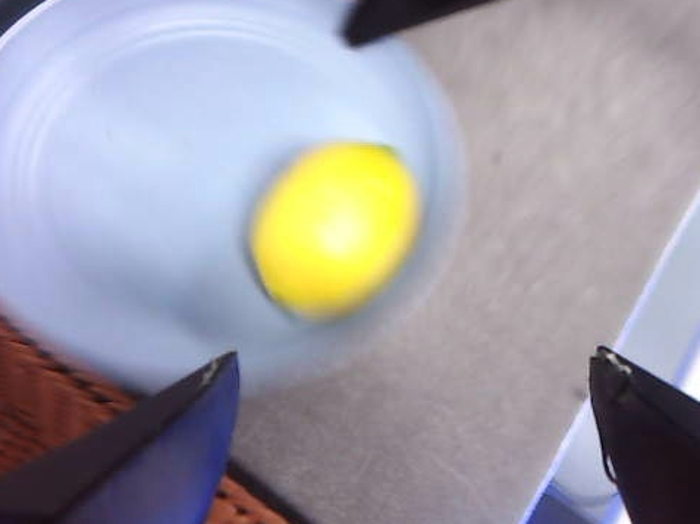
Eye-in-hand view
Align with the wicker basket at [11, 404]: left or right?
Left
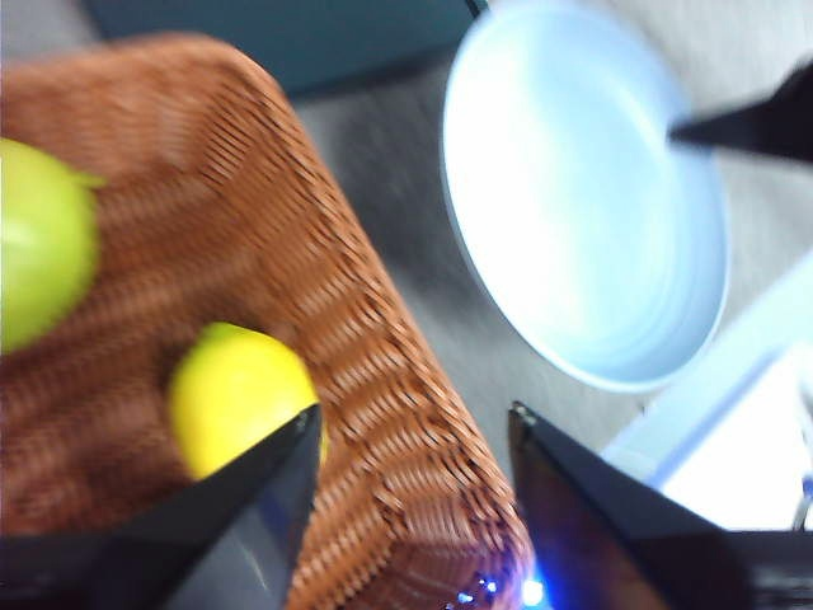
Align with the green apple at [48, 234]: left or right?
Left
